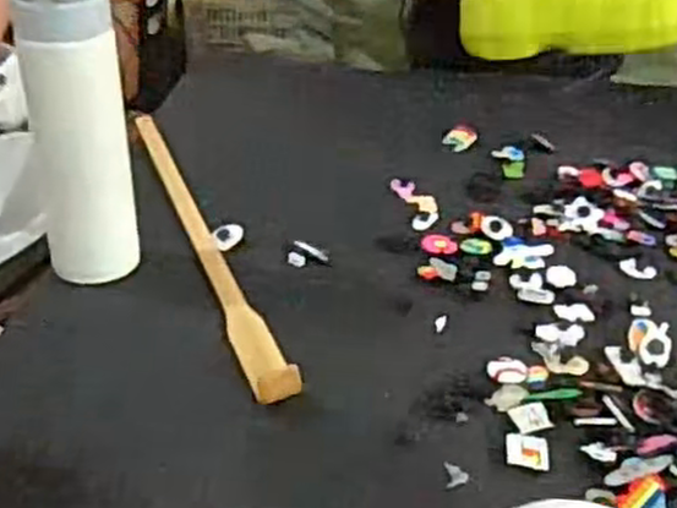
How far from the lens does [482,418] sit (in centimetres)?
55.8

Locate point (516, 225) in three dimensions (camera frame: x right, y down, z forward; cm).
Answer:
(15.1, -2.4, 76.6)

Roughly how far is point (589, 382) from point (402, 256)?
0.650ft

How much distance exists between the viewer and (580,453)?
52.9cm

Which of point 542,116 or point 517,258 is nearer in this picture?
point 517,258

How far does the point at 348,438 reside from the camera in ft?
1.766

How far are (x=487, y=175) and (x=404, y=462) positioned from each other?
15.67 inches

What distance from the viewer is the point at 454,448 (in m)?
0.537

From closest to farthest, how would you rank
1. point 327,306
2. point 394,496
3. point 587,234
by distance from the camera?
point 394,496, point 327,306, point 587,234

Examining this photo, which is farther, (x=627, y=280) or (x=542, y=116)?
(x=542, y=116)

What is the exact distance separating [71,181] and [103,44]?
3.95 inches

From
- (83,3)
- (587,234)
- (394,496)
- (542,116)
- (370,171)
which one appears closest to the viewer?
(394,496)

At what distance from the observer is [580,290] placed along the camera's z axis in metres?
0.684

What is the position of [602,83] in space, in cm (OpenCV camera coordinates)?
(31.2, -20.1, 105.3)

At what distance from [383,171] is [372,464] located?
1.312 feet

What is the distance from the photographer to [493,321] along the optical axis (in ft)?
2.115

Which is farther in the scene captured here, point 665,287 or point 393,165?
point 393,165

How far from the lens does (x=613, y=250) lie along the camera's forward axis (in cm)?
73.4

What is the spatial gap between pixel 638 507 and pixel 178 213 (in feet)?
1.453

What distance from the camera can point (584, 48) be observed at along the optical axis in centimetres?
86.0

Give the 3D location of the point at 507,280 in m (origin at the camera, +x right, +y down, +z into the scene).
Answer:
(0.130, 0.021, 0.693)

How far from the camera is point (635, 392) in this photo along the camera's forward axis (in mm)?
572

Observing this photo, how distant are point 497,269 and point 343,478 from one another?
0.827 ft
